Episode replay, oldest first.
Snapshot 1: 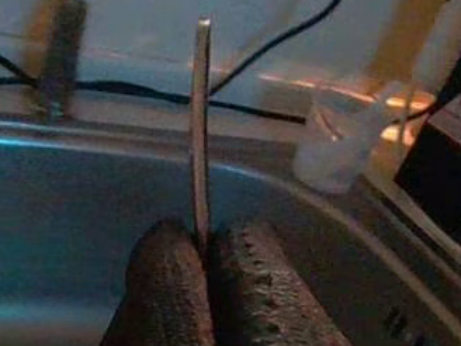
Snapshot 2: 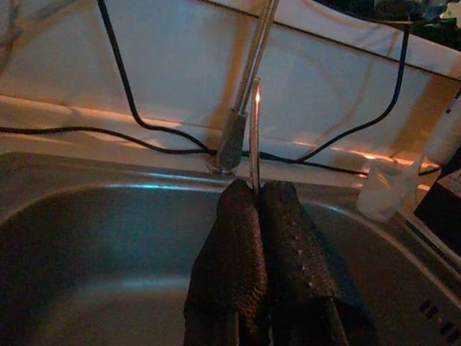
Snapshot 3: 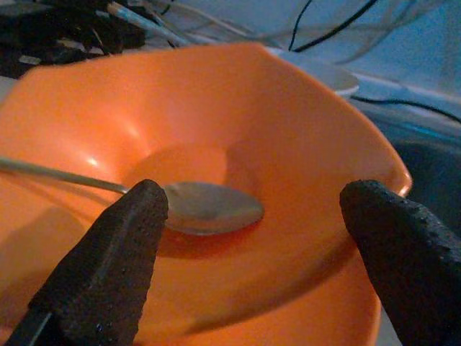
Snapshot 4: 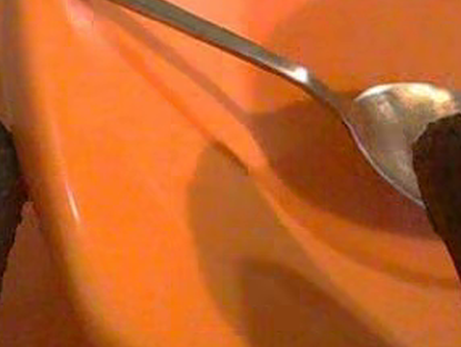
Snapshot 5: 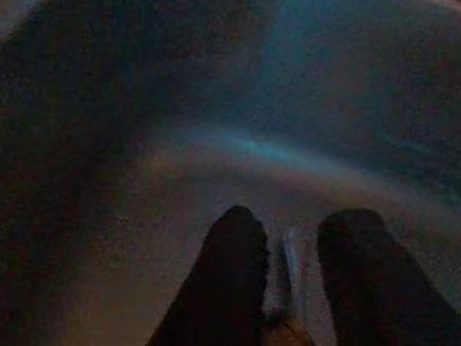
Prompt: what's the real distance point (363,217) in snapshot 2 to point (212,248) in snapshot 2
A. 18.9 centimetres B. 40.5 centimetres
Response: B. 40.5 centimetres

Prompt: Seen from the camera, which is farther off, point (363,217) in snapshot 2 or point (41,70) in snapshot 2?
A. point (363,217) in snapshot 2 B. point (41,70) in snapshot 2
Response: A. point (363,217) in snapshot 2

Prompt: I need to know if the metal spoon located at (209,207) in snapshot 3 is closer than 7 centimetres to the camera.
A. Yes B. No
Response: B. No

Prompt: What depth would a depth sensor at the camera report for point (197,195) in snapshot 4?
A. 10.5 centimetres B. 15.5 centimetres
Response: A. 10.5 centimetres

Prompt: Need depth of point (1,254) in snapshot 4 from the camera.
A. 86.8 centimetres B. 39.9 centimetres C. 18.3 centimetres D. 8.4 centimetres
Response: D. 8.4 centimetres

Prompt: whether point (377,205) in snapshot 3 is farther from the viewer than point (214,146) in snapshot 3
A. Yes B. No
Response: B. No

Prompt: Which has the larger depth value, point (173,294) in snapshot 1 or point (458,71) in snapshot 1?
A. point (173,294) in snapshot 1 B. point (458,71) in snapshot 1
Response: B. point (458,71) in snapshot 1

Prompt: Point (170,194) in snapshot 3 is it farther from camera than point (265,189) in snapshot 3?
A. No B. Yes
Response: A. No

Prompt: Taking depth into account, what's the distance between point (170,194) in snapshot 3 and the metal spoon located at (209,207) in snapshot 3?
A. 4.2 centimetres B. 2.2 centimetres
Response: B. 2.2 centimetres

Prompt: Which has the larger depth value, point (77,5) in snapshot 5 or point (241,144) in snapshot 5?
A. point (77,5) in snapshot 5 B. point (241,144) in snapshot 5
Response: B. point (241,144) in snapshot 5

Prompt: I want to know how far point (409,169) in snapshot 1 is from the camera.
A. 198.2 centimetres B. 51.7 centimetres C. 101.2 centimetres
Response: B. 51.7 centimetres

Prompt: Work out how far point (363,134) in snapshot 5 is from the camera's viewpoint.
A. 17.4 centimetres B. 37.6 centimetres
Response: B. 37.6 centimetres

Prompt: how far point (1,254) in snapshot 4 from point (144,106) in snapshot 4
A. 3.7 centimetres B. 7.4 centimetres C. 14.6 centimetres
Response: A. 3.7 centimetres

